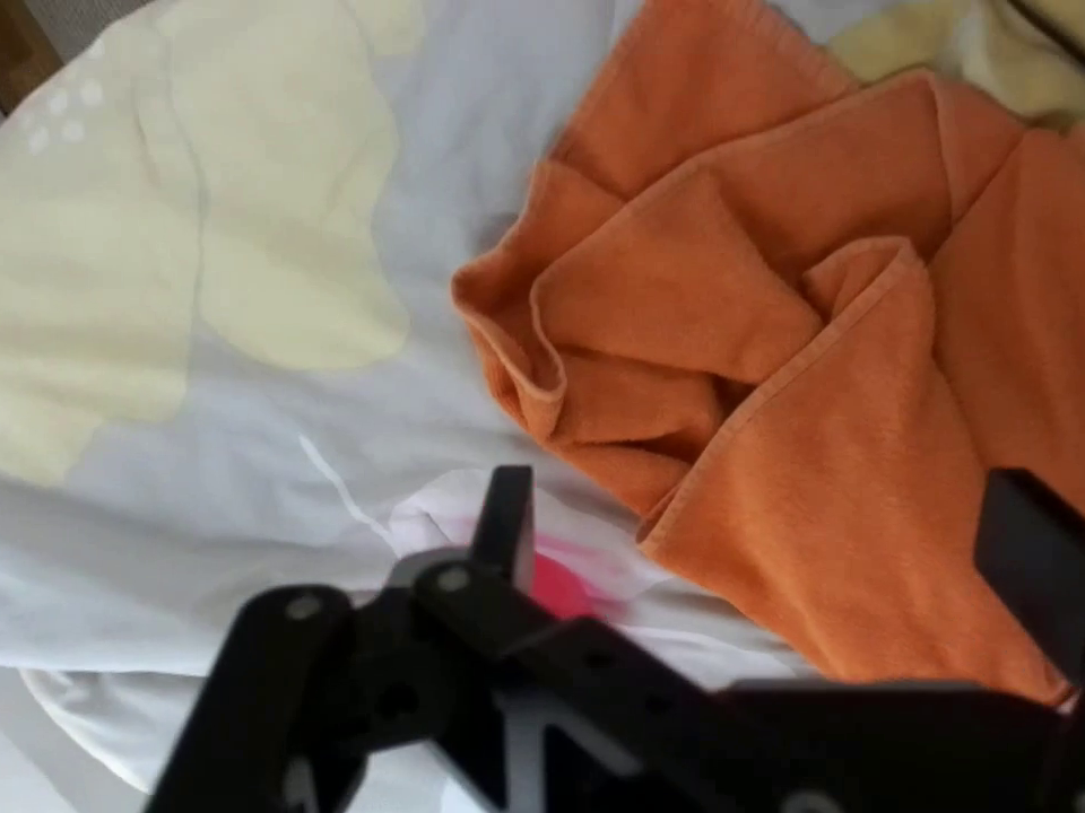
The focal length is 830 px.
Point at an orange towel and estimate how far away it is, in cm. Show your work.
Position in the image: (834, 295)
Edges: (731, 600), (1058, 135)
Apparent size = √((1058 − 731)² + (600 − 135)²) = 568 px
Physical size ≈ 27.8 cm
Depth = focal length × physical size / apparent size = 830 × 27.8 / 568 = 40.6 cm
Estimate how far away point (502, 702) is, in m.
0.097
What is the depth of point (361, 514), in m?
0.464
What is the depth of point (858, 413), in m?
0.380
